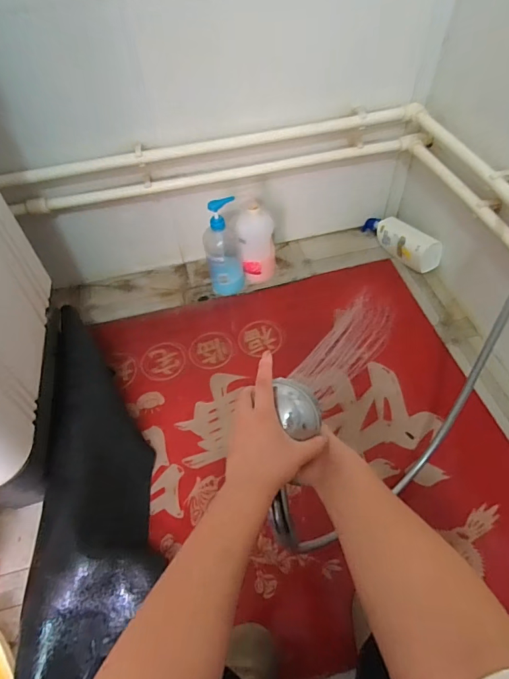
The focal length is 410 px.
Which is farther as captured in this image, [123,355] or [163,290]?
[163,290]

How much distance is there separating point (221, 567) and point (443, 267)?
103.6 centimetres

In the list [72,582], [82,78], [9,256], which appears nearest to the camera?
[72,582]

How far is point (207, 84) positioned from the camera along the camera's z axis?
2.959 ft

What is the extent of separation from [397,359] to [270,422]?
0.644m

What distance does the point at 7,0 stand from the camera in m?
0.709

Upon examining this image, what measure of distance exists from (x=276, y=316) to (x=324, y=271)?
18.9 centimetres

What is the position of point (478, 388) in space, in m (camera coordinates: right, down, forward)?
(0.501, 0.110, 0.920)

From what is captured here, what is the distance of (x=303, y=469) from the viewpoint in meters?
0.447

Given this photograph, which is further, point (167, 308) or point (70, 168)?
point (167, 308)

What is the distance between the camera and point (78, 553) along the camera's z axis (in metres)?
0.667

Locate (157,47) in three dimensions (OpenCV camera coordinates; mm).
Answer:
(-193, -584, 824)

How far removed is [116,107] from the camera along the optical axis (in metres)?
0.862

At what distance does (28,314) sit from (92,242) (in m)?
0.415

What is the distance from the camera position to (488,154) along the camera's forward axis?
0.829 metres

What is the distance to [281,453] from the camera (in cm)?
38.8

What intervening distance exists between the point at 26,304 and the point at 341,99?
2.720 feet

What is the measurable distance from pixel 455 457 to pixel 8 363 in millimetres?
861

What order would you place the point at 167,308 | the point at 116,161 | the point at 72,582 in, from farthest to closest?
1. the point at 167,308
2. the point at 116,161
3. the point at 72,582

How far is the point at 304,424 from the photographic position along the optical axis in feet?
1.447

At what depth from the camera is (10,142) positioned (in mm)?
827

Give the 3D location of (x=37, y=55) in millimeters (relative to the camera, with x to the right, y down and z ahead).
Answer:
(-407, -532, 771)
